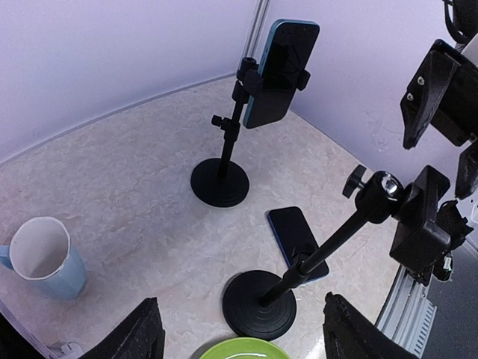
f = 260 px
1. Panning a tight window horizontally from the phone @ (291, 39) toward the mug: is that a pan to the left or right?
Left
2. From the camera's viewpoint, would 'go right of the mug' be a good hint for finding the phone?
Yes
